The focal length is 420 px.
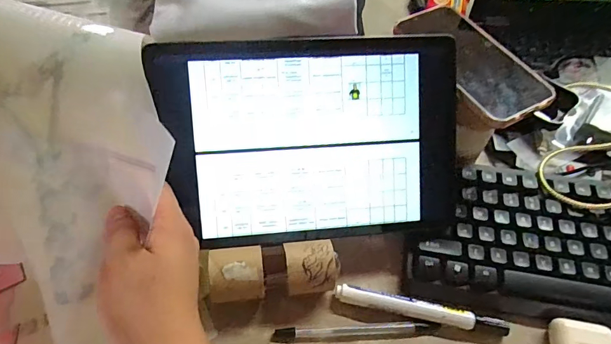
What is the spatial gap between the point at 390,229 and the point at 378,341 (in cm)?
9.3

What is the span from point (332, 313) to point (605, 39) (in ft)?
1.574

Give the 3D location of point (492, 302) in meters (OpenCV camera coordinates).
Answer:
(0.157, 0.110, 0.349)

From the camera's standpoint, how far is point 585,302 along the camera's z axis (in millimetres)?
347

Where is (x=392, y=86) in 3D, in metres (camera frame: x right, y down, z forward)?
(0.072, -0.071, 0.344)

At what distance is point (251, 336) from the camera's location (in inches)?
13.42

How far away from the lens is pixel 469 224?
0.378m

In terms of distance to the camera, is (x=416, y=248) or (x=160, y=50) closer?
(x=160, y=50)

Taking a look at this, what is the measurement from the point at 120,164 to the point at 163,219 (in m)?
0.060

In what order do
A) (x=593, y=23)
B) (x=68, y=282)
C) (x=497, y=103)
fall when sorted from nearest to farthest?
(x=68, y=282)
(x=497, y=103)
(x=593, y=23)

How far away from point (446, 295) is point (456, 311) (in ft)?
0.048

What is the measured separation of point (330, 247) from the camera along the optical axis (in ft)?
1.122

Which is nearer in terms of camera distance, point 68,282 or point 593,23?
point 68,282

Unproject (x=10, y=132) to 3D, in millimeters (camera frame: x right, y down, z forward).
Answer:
(-234, -31, 329)

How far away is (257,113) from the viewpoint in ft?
1.091

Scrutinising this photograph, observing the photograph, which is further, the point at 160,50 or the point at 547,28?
the point at 547,28

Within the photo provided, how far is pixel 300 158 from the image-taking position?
0.343 m

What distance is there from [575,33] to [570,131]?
0.484 ft

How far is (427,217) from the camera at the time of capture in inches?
14.33

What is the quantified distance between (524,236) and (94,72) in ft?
1.255

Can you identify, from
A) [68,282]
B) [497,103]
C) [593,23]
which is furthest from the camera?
[593,23]

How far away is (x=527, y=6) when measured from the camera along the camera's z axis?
1.794 ft

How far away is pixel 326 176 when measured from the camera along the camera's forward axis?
0.348 meters
